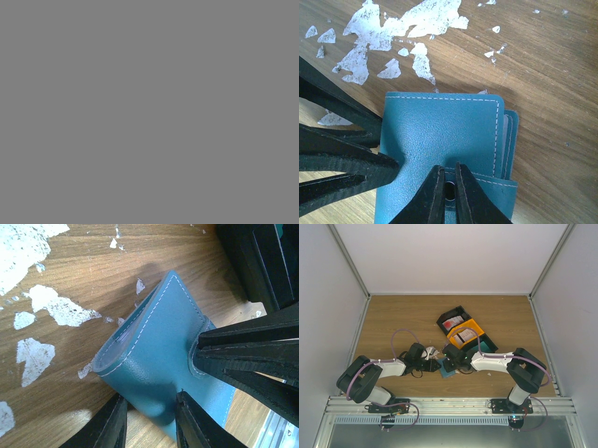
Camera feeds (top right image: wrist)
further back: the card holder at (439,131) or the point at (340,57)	point at (340,57)
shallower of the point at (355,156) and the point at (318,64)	point at (355,156)
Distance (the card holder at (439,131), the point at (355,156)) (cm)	4.1
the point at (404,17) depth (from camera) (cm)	12.7
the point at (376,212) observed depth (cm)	10.9
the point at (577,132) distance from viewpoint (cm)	10.1
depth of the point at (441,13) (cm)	12.1
